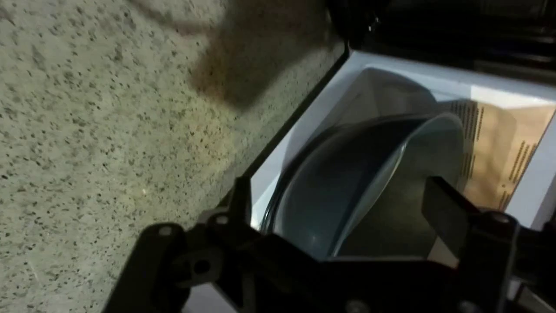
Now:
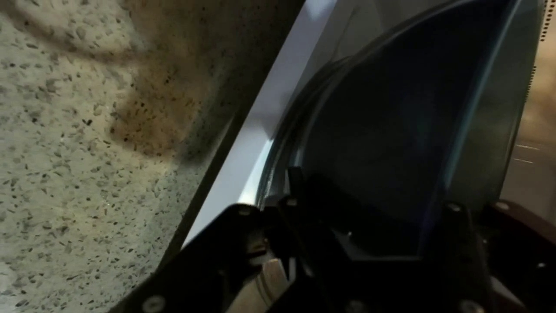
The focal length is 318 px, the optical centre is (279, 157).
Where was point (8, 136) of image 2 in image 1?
[157, 133]
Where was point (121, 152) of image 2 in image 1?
[201, 153]
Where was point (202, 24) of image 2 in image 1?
[262, 88]
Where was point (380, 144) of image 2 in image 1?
[346, 179]
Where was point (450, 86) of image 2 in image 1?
[381, 159]
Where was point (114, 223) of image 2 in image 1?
[185, 194]
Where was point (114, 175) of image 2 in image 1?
[194, 166]
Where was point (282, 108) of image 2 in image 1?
[298, 148]
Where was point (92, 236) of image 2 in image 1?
[173, 198]
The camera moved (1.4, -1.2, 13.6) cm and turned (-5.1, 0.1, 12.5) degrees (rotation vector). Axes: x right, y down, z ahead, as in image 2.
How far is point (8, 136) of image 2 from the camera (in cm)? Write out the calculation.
In image 1: (157, 133)
Lens distortion: small
Corrected for the turn = (157, 133) rotated by (5.1, -0.1, -12.5) degrees = (150, 132)
Parallax in x = 150 - 8 = 142 px
Pixels from centre = 150 - 279 = -129 px
Depth = (focal length * move right - pixels from centre * move ahead) / parallax = (318 * 1.4 - (-129) * 13.6) / 142 = (445.2 - (-1754.4)) / 142 = 2199.6 / 142 = 15.5 cm
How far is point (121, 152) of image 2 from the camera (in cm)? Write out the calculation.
In image 1: (201, 153)
Lens distortion: small
Corrected for the turn = (201, 153) rotated by (5.1, -0.1, -12.5) degrees = (198, 142)
Parallax in x = 198 - 121 = 77 px
Pixels from centre = 198 - 279 = -81 px
Depth = (focal length * move right - pixels from centre * move ahead) / parallax = (318 * 1.4 - (-81) * 13.6) / 77 = (445.2 - (-1101.6)) / 77 = 1546.8 / 77 = 20.1 cm
